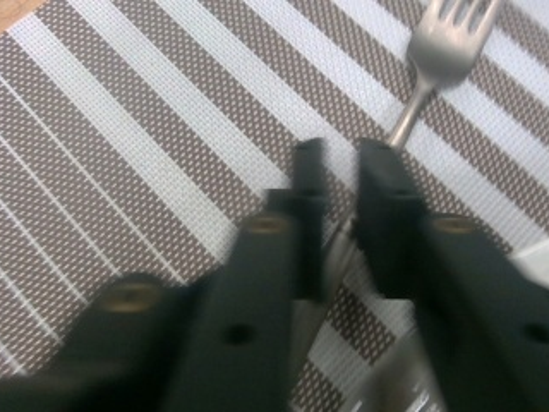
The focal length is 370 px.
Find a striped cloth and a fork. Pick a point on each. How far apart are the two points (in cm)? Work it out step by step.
Striped cloth: pixel (136, 107), depth ≈ 12.3 cm
Fork: pixel (452, 31), depth ≈ 12.1 cm
Difference in the image plane ≈ 10.7 cm
Depth difference = 12.3 - 12.1 = 0.2 cm
Straight-line distance = √(difference in the image plane² + depth difference²) = √(10.7² + 0.2²) = 10.7 cm
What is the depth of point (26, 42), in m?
0.128
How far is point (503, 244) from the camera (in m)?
0.114
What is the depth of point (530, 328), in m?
0.052
